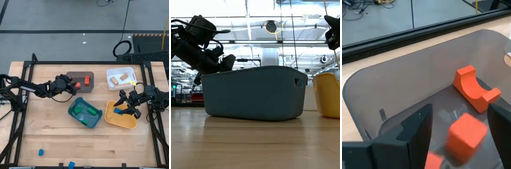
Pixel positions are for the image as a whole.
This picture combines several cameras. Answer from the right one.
1. how far till the fingertips are even with the red arch-shaped block near (474, 88)
Answer in metres. Format: JSON
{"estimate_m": 0.105}
2. For a straight-on approach to the red cube near (466, 134), what lateral and vertical repositioning does the gripper need first in metres? Format: JSON Positive means right and down.
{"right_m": 0.011, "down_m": 0.039}
3. Need depth of the red cube near (466, 134) from the camera. Answer in metres. Format: JSON
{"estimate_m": 0.148}
4. Is the red arch-shaped block near (474, 88) located on the left relative to the gripper in this image? Format: JSON
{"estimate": false}
